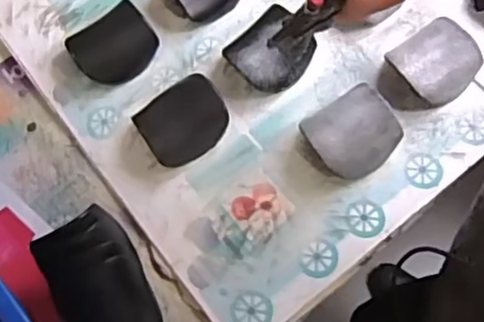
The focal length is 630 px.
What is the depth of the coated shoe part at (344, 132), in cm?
66.4
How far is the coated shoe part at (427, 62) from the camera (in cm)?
69.5
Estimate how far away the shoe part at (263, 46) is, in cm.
71.4
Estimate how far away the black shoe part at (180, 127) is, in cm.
68.4
